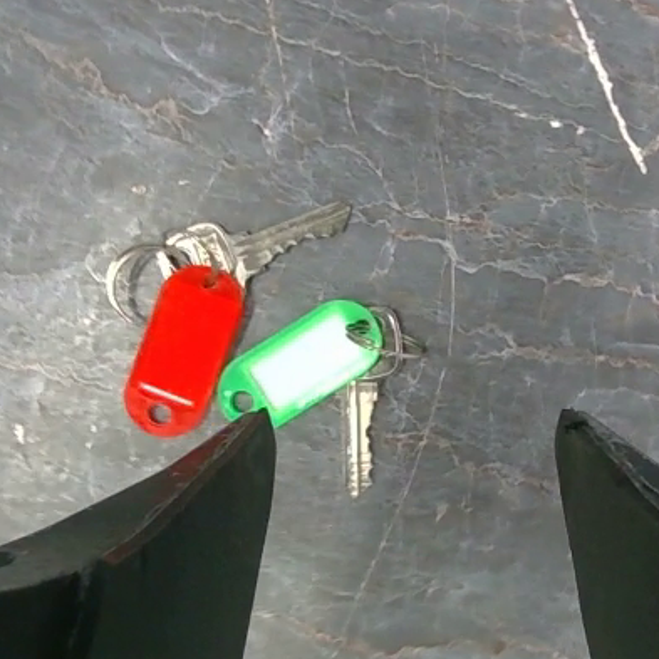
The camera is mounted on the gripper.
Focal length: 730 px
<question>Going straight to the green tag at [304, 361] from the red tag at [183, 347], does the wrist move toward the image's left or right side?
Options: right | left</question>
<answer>right</answer>
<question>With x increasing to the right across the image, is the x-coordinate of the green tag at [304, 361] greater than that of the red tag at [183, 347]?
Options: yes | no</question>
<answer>yes</answer>
